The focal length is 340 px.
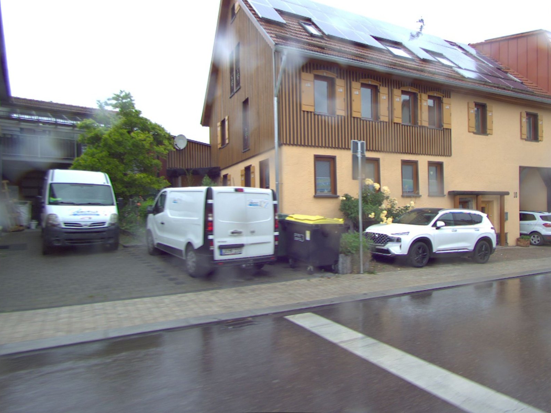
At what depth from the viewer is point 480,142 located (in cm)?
1545

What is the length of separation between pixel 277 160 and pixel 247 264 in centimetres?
497

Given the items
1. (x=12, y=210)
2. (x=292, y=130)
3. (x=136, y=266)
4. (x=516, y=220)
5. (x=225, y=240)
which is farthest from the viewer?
(x=516, y=220)

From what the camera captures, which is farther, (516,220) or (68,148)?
(516,220)

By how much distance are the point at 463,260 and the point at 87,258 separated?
11.1 m

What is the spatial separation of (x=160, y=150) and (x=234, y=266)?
387 inches

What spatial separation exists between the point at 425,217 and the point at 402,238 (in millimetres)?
1270

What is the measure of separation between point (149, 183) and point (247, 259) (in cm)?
989

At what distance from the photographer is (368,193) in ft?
37.4

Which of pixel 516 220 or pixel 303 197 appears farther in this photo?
pixel 516 220

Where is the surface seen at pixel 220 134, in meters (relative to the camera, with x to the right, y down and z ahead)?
(-2.77, -3.55, 17.34)

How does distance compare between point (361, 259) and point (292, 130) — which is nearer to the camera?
point (361, 259)

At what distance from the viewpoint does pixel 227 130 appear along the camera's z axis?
16.3 meters

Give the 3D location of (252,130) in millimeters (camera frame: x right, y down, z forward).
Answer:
(-914, -2870, 13412)

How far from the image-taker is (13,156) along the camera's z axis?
14.5 metres

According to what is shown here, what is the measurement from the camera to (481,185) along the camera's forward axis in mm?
15464

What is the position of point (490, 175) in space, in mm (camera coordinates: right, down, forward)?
(10095, -1405, 15761)

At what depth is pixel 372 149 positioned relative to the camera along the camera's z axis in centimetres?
1278

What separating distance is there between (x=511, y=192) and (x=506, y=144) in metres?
2.28

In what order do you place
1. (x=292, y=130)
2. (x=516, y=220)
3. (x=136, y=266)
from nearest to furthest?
(x=136, y=266), (x=292, y=130), (x=516, y=220)

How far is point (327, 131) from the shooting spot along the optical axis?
38.7 ft

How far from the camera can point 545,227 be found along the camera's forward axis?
16.3m

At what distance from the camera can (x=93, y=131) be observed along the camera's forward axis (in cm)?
1491
